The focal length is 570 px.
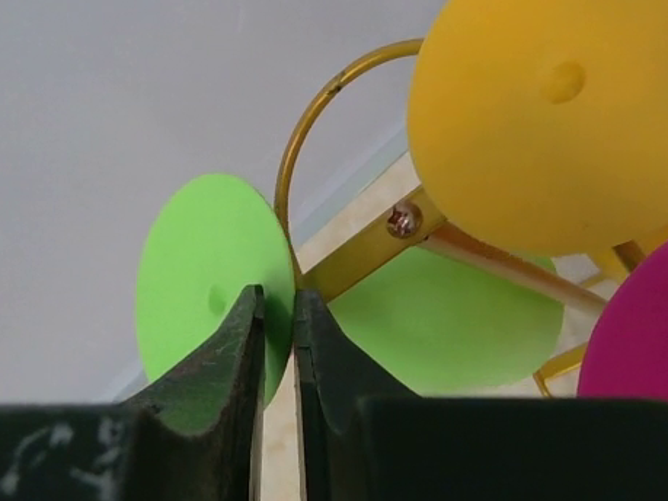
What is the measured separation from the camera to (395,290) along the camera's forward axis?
0.208 metres

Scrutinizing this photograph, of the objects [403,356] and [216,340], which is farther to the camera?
[403,356]

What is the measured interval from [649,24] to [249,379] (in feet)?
0.329

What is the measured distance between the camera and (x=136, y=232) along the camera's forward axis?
531 millimetres

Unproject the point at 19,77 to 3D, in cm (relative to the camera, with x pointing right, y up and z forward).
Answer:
(-21.6, 11.8, 37.2)

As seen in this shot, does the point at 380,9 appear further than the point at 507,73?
Yes

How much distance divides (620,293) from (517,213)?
0.99 inches

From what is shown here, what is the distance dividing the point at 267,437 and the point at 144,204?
25.5 cm

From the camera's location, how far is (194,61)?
42.2cm

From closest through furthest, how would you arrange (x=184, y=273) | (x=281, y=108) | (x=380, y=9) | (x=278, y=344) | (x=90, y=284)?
1. (x=278, y=344)
2. (x=184, y=273)
3. (x=380, y=9)
4. (x=281, y=108)
5. (x=90, y=284)

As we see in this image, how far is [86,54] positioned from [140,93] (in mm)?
52

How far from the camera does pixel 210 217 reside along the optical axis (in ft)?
0.553

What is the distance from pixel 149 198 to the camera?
19.95 inches

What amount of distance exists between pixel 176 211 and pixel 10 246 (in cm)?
38.0

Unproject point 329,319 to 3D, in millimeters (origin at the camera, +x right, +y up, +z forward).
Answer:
(-1, -15, 123)

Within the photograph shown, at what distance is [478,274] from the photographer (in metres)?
0.223

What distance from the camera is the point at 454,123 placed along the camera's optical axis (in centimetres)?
13.4

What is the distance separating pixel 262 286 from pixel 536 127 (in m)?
0.078

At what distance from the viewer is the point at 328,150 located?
1.829 ft

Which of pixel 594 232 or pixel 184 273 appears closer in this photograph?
pixel 594 232

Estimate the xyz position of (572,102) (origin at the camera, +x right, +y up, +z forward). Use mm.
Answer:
(48, 30, 117)

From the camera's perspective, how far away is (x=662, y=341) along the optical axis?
100 mm

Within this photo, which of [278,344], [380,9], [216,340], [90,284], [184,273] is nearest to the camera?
[216,340]
